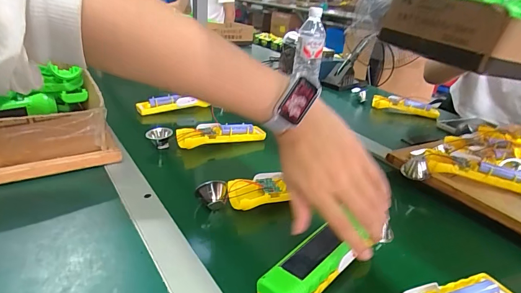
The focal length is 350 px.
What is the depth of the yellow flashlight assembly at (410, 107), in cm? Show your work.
Edge pixels: (371, 100), (439, 112)
True size ≈ 18.2 cm
Size in pixels = √((439 - 371)² + (112 - 100)²) = 69 px
Depth = focal length × true size / size in pixels = 350 × 18.2 / 69 = 92.3 cm
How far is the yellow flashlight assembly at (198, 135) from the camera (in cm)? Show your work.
Edge pixels: (151, 140), (264, 130)
True size ≈ 20.8 cm
Size in pixels = √((264 - 151)² + (140 - 130)²) = 113 px
Depth = focal length × true size / size in pixels = 350 × 20.8 / 113 = 64.4 cm
